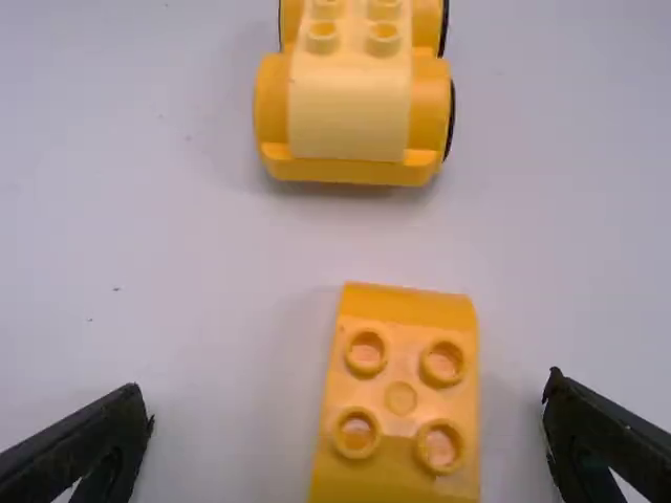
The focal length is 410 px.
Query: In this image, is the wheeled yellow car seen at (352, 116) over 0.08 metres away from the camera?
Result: Yes
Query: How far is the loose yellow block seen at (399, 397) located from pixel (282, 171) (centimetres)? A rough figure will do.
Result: 7 centimetres
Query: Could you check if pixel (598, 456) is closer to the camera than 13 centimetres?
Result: Yes
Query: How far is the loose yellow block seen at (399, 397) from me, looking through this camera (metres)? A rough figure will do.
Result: 0.08 metres
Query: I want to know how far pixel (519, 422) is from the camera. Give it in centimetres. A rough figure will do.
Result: 10 centimetres
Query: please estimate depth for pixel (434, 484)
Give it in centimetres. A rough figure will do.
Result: 8 centimetres
